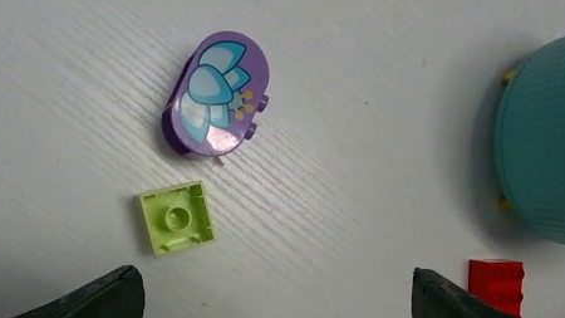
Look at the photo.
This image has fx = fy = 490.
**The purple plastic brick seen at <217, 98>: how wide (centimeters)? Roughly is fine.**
4cm.

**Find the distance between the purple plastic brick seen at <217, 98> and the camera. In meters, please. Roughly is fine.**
0.24m.

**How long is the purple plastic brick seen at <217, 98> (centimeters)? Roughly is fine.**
7cm.

